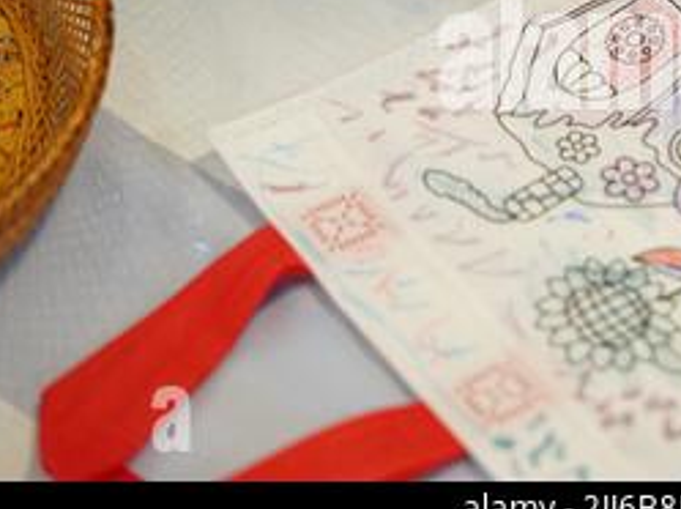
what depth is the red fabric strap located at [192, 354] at 57.1 cm from the camera.
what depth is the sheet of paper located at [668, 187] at 60.1 cm from the camera.
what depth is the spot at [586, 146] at 61.1 cm from the camera.
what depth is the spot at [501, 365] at 56.3 cm from the camera.
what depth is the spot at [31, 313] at 58.2 cm from the camera.
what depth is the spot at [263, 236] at 59.0 cm from the camera.
